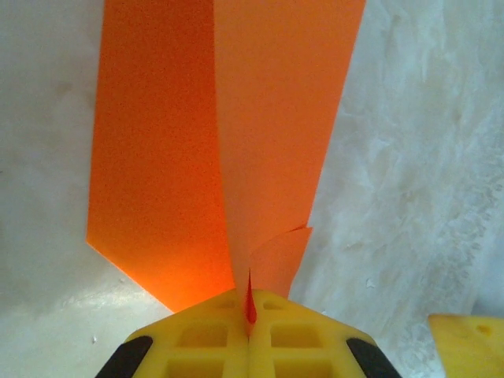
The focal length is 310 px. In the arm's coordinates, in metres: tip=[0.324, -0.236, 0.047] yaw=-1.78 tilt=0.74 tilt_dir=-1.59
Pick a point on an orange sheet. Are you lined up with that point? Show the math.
Orange sheet: pixel (217, 96)
Where the gripper would land if lowered straight down: (197, 265)
Error right in the image: about 0.012 m
Error up in the image: about 0.060 m
Image right, in the arm's axes = (cos(yaw), sin(yaw)) = (cos(-1.78), sin(-1.78)) = (-0.208, -0.978)
Image up, in the arm's axes = (-sin(yaw), cos(yaw)) = (0.978, -0.208)
Move = error right * image right + error up * image up = 0.012 * (-0.208, -0.978) + 0.060 * (0.978, -0.208) = (0.056, -0.024) m
New position = tip + move = (0.324, -0.236) + (0.056, -0.024) = (0.380, -0.260) m
Length of the move = sqrt(0.056^2 + (-0.024)^2) = 0.061 m
Lined up (within 0.02 m)? 0.061 >= 0.02, so no
